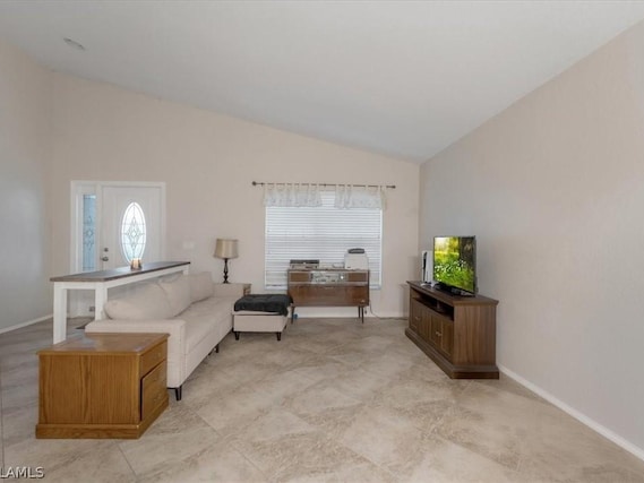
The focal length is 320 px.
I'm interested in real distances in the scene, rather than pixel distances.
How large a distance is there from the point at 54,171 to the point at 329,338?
4.84 metres

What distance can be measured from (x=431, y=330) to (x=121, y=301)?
293 centimetres

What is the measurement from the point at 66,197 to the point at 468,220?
5734 millimetres

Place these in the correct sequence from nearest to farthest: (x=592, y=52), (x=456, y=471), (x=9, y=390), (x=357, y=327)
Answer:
(x=456, y=471), (x=592, y=52), (x=9, y=390), (x=357, y=327)

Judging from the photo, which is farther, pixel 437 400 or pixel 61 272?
pixel 61 272

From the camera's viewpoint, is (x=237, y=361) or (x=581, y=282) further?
(x=237, y=361)

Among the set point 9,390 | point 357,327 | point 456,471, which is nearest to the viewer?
point 456,471

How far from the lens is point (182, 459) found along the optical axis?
5.73 ft

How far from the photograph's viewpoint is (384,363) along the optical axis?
10.4ft

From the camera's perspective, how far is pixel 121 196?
4941 mm

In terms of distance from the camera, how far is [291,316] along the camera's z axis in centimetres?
480

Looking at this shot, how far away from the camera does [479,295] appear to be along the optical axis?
10.2ft

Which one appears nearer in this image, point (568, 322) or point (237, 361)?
point (568, 322)

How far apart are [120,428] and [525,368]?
304 cm

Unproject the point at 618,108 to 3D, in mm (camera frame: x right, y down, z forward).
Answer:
(1782, -801, 1870)

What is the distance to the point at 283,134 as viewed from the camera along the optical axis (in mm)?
5005

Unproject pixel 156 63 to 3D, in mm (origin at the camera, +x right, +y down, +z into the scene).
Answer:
(-1900, -2046, 3659)

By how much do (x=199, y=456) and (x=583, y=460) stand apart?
2124 millimetres

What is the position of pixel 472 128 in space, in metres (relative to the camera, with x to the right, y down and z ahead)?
(1.66, -1.25, 3.45)

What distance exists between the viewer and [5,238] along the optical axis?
160 inches

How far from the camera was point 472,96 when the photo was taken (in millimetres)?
2774

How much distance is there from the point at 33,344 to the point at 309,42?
14.4 feet

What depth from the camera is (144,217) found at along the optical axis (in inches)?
196
